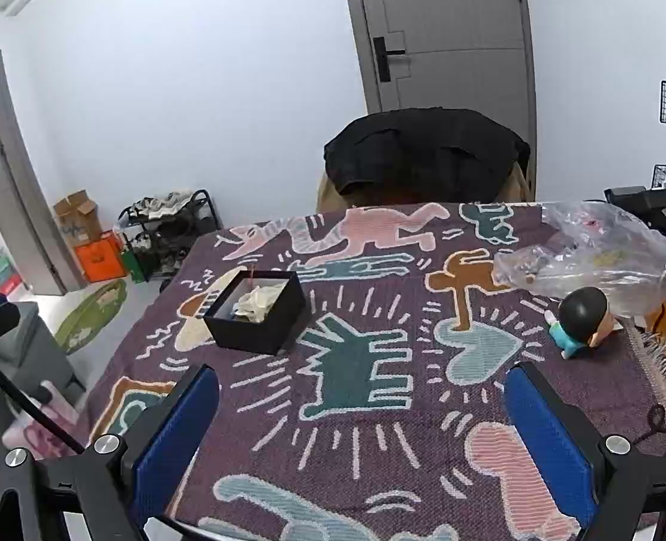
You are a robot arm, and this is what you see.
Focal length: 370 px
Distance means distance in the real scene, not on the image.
Kindly provide the distance between the spot at (538, 339) and the spot at (126, 477). A rough figure will do. Reply in plain English. Answer: I get 0.5 metres.
How far is the spot at (280, 98) to the spot at (308, 190)? A rough figure will do. Reply in plain English. Answer: Approximately 0.6 metres.
How far is the spot at (140, 217) located from the spot at (353, 186)? A rough figure will do. Reply in plain English. Answer: Around 1.7 metres.
How far does the camera sit from the spot at (308, 190)? A rough figure will do. Reply in plain English. Answer: About 2.1 metres from the camera.
Tell me the distance from the viewpoint to the spot at (61, 311). A rough figure will do. Reply in plain English. Answer: 2.3 metres or so.
Which one is farther, camera-wise: the spot at (126, 477) or the spot at (140, 217)? Reply in plain English. Answer: The spot at (140, 217) is more distant.
Give the depth of the spot at (353, 186) relative to the camera. A rough figure will do. Reply in plain English. Answer: About 0.9 metres.
Which sits in front relative to the camera, the spot at (280, 98) or the spot at (538, 339)? Reply in plain English. Answer: The spot at (538, 339).
